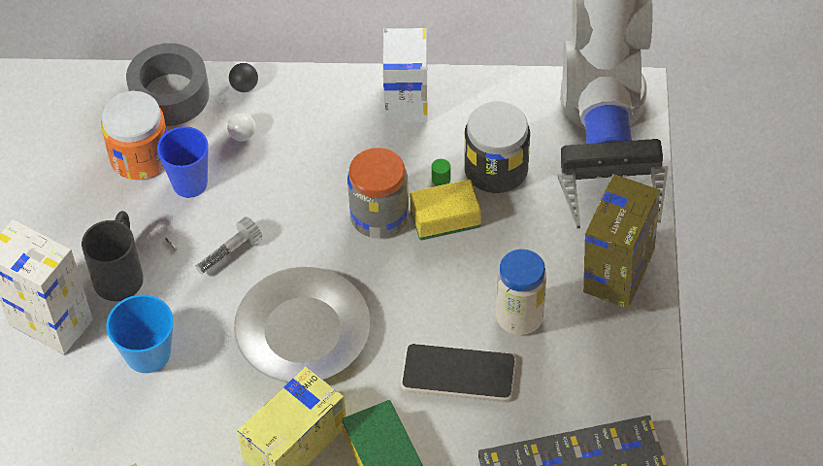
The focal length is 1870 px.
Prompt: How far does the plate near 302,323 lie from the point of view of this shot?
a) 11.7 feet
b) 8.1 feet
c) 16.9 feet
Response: b) 8.1 feet

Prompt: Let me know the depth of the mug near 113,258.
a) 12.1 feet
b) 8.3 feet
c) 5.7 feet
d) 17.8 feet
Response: b) 8.3 feet

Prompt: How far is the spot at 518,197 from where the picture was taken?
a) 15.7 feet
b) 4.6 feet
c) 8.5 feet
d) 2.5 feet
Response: c) 8.5 feet

